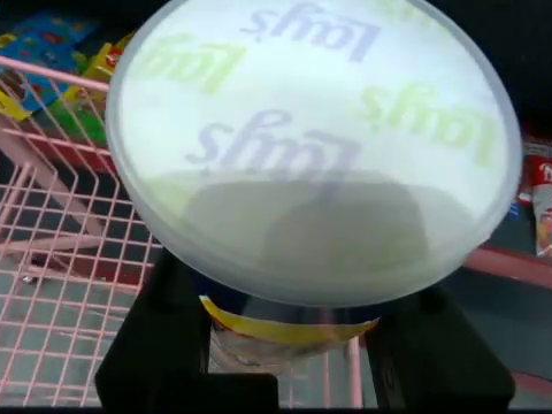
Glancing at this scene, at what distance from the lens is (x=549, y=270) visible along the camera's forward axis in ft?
1.84

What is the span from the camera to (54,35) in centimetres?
60.7

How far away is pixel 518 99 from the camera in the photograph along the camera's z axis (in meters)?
0.68

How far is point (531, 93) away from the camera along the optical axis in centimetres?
67.3

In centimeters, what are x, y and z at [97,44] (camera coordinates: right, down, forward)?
(-30.7, -27.9, 62.3)

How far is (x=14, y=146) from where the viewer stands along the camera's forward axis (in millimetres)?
402

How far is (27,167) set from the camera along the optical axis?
0.43 m

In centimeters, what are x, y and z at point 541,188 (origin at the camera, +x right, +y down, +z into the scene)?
(39.5, -2.8, 58.4)

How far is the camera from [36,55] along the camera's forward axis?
1.887 feet

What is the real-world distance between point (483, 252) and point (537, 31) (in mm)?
342

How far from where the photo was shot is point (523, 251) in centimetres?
55.7

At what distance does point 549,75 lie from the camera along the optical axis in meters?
0.64

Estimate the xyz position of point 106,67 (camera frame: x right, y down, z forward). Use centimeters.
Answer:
(-26.3, -21.6, 56.4)

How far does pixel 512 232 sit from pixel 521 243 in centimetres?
1.8
